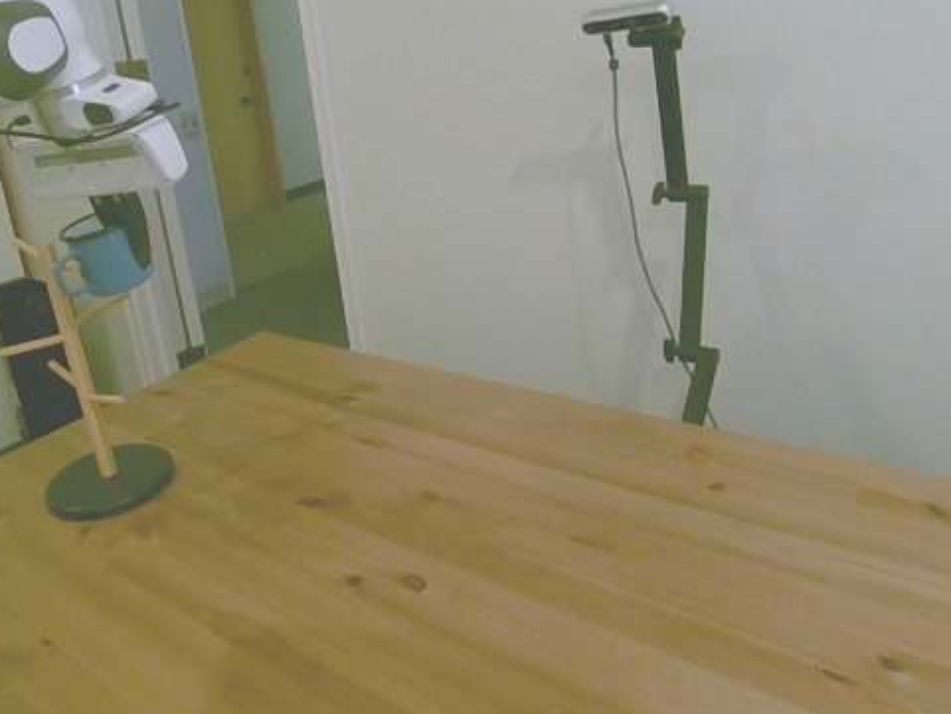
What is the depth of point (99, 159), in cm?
81.6
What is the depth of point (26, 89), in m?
0.693
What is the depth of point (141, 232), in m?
0.874
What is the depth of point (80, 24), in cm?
77.2
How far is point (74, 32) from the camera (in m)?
0.762
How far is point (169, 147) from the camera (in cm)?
79.5
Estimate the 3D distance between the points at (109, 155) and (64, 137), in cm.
4.8
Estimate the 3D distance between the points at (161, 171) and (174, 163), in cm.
1.6
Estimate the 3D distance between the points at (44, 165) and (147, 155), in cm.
14.0
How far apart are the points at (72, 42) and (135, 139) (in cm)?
10.9
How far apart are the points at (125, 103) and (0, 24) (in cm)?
13.2
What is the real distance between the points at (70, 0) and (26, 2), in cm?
7.0
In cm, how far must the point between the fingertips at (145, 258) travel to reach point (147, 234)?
3.0
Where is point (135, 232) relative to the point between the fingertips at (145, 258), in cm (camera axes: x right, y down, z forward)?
-0.1, -2.9, -3.2
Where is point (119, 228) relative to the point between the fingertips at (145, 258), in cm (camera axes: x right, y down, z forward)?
-2.1, -3.4, -2.7
